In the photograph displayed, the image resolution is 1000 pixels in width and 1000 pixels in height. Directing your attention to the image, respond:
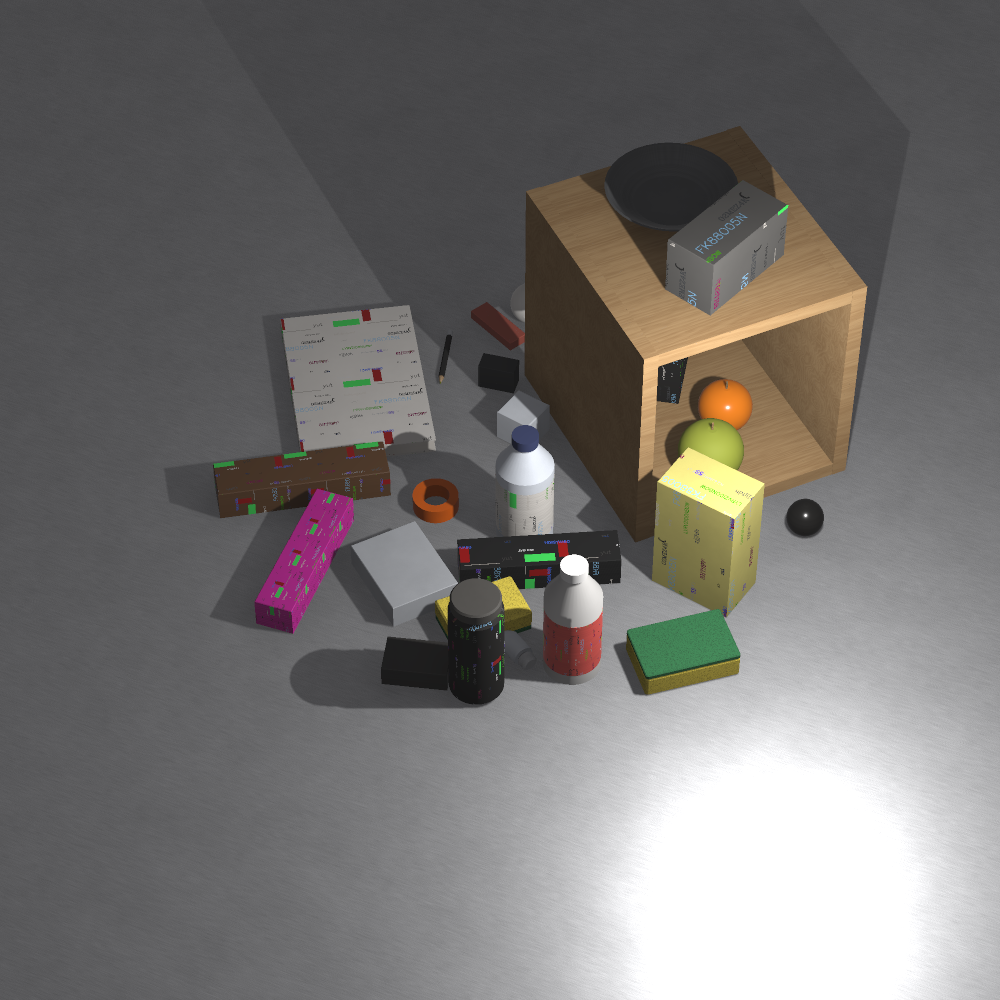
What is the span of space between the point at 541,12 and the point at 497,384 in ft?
2.377

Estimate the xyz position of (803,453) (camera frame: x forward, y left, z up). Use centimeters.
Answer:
(354.3, -35.2, 5.4)

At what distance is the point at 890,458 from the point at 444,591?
56.6 centimetres

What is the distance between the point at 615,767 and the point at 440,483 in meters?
0.441

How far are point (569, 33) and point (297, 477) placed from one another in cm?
91.7

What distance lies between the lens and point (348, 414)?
3.584 meters

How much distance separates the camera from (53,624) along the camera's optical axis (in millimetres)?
3389

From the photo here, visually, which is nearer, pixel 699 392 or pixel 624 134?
pixel 699 392

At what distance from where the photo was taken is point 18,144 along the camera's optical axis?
3944mm

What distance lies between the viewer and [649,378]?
328.4 centimetres

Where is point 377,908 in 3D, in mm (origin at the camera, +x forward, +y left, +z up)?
(3128, 125, -418)

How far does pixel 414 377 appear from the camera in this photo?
11.896ft

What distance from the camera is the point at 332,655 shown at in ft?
11.017

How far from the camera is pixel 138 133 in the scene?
12.988ft

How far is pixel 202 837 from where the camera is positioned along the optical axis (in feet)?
10.464

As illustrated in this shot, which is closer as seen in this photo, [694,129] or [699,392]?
[699,392]

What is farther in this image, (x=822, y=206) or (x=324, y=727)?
(x=822, y=206)
